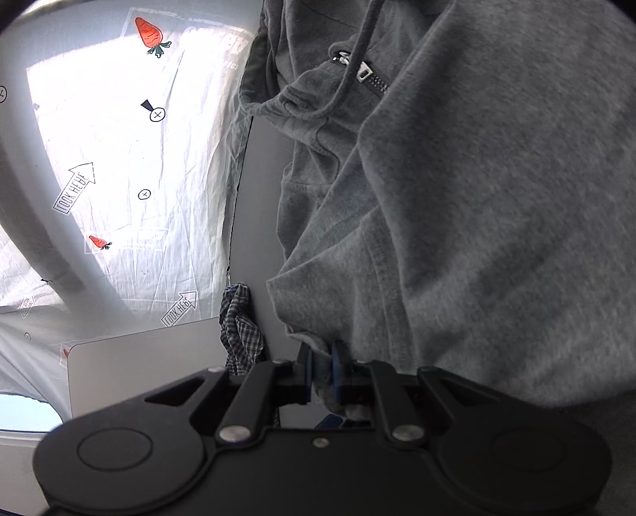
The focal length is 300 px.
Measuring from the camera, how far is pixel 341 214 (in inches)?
6.78

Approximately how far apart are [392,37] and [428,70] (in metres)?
0.045

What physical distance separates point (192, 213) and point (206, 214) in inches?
1.28

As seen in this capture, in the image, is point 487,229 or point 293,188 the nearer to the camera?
point 487,229

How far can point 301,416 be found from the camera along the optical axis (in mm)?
365

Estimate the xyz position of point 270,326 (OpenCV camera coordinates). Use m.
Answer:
(-0.082, 0.078, 0.442)

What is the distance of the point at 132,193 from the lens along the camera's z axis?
0.482 meters

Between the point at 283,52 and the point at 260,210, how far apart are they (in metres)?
0.228

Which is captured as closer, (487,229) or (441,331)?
(487,229)

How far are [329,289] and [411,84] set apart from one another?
0.376 ft

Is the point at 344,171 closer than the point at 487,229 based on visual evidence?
No

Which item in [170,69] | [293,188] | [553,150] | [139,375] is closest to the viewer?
[553,150]

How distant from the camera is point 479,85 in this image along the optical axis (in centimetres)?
8.0

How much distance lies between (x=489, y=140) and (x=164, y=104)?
1.516ft

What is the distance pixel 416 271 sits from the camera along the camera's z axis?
119mm

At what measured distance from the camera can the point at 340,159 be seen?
0.529ft

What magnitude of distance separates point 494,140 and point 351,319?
11.2cm

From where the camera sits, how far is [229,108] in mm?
421

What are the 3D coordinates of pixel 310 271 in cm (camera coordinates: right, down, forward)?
(-0.8, -0.3, 17.9)

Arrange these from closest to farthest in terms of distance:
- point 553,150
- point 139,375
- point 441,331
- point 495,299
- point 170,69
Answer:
point 553,150
point 495,299
point 441,331
point 170,69
point 139,375

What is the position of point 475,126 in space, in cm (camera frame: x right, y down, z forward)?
(5.5, -5.4, 8.7)

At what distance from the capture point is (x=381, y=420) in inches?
2.45

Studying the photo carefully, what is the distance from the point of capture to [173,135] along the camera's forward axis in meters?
0.417
